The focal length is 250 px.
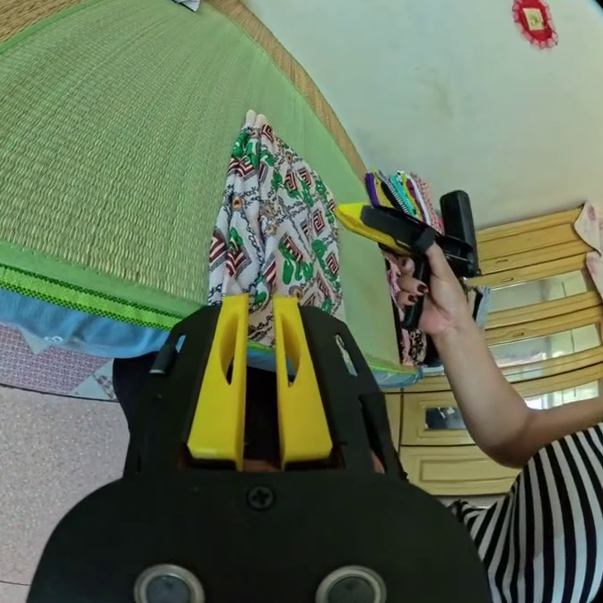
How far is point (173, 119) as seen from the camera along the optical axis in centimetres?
25.3

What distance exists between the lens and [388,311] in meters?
1.06

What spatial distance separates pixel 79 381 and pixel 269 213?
786mm

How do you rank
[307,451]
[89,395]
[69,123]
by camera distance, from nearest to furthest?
[307,451] → [69,123] → [89,395]

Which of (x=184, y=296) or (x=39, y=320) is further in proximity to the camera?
(x=184, y=296)

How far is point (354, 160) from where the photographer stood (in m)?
1.14

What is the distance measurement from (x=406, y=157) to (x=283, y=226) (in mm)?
1327

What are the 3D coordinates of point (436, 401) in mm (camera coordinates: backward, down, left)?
(-1706, 733, -1039)

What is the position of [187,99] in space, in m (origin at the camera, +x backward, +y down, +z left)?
(-0.283, -0.308, 0.157)

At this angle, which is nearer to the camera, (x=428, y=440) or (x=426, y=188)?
(x=426, y=188)

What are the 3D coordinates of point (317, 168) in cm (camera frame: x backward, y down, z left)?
(-63.9, -35.9, -5.2)

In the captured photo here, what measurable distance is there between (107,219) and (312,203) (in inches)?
16.93

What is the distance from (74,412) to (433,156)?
6.691 feet

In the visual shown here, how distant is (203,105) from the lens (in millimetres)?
310

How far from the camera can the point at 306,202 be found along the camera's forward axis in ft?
1.59

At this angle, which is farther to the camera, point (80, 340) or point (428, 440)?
point (428, 440)

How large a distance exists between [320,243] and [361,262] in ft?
0.94

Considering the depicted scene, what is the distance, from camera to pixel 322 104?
0.91 m

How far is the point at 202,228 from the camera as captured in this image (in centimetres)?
26.8

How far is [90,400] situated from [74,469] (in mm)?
249

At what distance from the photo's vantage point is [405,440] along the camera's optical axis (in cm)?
177.0

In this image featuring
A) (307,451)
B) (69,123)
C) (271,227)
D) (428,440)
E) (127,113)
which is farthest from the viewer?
(428,440)

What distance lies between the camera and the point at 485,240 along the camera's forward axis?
1.74 meters
